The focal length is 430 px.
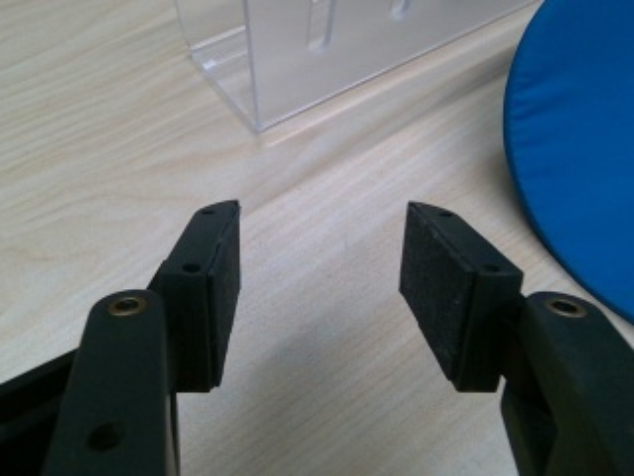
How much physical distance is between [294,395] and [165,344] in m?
0.067

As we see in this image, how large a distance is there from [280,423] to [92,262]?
82mm

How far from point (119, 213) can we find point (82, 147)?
0.129ft

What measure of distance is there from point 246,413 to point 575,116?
0.484ft

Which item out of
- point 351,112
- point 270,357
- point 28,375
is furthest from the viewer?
point 351,112

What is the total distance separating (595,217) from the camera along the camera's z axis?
15.0cm

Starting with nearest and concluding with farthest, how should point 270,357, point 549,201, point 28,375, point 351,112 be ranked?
point 28,375 < point 270,357 < point 549,201 < point 351,112

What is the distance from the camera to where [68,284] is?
0.445 feet

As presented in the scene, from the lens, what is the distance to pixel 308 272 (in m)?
0.142

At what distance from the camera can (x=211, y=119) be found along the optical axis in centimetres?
17.8

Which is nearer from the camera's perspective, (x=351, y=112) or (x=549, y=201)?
(x=549, y=201)

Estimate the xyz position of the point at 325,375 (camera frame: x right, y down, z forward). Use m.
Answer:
(0.002, 0.040, 0.124)

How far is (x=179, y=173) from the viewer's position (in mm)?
162

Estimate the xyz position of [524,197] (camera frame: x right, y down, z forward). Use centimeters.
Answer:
(7.2, -1.4, 15.2)

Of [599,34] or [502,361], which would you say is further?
[599,34]

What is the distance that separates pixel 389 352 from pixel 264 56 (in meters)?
0.105

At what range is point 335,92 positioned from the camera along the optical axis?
0.185m

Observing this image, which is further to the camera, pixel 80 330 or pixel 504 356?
pixel 80 330

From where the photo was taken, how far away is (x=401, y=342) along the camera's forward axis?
13.1 centimetres

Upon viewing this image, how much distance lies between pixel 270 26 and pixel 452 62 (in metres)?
0.102

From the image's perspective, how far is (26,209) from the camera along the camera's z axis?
0.494 ft

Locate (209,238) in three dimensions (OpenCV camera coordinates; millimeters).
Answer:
(-22, 0, 86)

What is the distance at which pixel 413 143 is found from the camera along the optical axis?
175 mm
